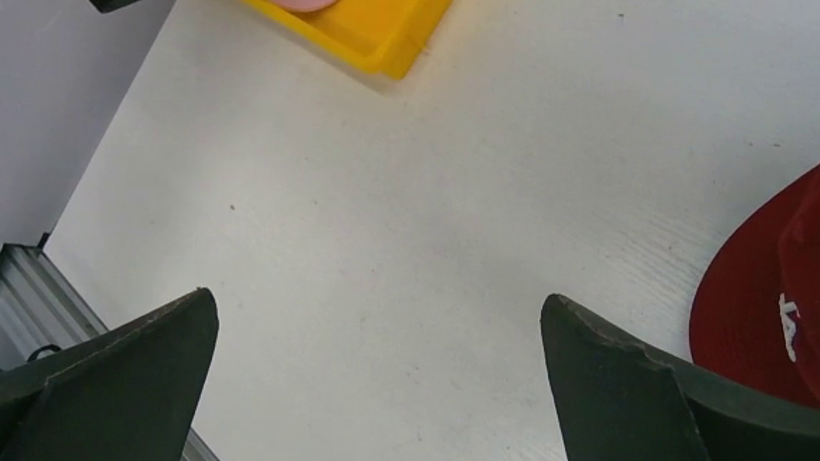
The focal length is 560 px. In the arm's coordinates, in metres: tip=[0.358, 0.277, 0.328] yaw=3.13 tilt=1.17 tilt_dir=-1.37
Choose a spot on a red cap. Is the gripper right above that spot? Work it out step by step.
Red cap: at (790, 343)
Going straight down, the gripper lands at: (572, 351)
Error right in the image ~ 0.119 m
Error up in the image ~ -0.004 m
Image right, in the arm's axes = (cos(yaw), sin(yaw)) = (cos(3.13), sin(3.13)) = (-1.000, 0.012)
Image up, in the arm's axes = (-sin(yaw), cos(yaw)) = (-0.012, -1.000)
Move = error right * image right + error up * image up = 0.119 * (-1.000, 0.012) + (-0.004) * (-0.012, -1.000) = (-0.119, 0.005) m
Goal = tip + move = (0.358, 0.277) + (-0.119, 0.005) = (0.239, 0.282) m
Length of the move = sqrt((-0.119)**2 + 0.005**2) = 0.119 m
Lined up (within 0.02 m)? 0.119 >= 0.02, so no
